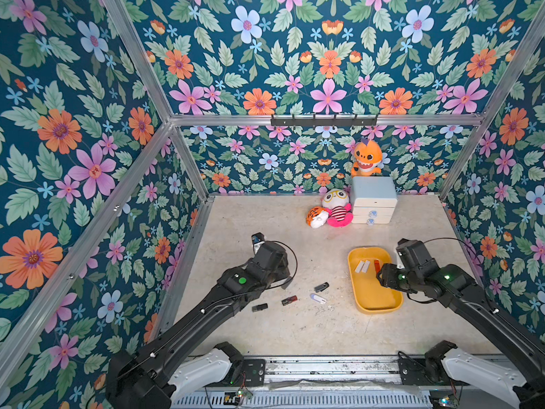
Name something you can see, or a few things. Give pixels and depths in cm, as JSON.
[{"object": "white blue usb flash drive", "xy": [315, 297], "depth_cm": 89.7}, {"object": "black silver usb flash drive", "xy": [321, 287], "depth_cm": 92.3}, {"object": "dark red usb flash drive", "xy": [288, 300], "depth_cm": 89.1}, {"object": "pink striped owl plush", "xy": [336, 201], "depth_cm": 110.5}, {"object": "black hook rail", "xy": [314, 122], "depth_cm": 93.3}, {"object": "white mini drawer cabinet", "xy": [374, 198], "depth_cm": 100.6}]
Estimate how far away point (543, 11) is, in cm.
69.7
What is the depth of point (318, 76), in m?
0.849
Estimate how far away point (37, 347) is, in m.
0.521
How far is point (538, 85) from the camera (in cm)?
74.9
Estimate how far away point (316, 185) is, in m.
1.234
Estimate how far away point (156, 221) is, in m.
0.917
